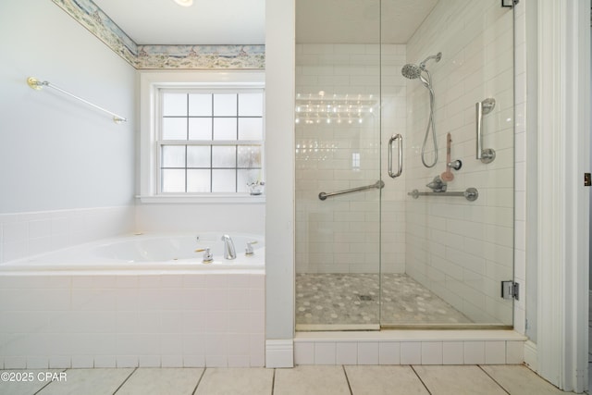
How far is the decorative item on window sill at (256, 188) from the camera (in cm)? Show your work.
Endpoints: (247, 184), (265, 184)
Actual size: about 17.0 cm
Size in the image = 265 - 247 = 18 px
Focal length: about 230 px
Distance from the camera = focal length * actual size / size in the image = 230 * 17.0 / 18 = 217.2 cm
